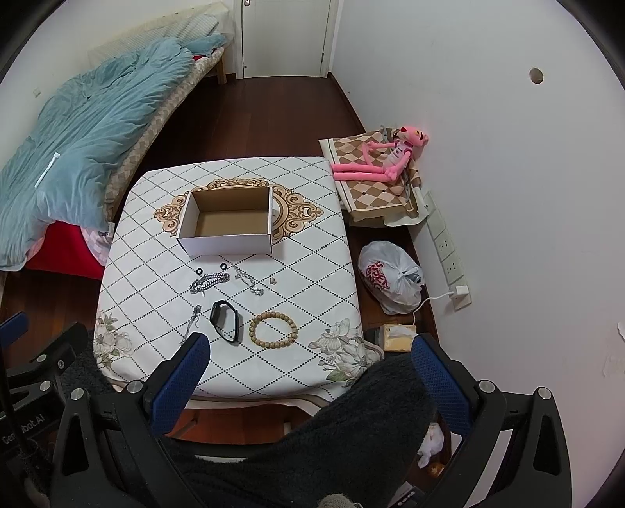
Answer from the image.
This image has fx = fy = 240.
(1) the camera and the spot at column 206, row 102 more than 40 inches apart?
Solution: Yes
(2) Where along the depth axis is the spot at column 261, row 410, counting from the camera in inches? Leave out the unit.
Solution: 28.3
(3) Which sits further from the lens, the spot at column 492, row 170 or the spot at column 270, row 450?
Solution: spot at column 492, row 170
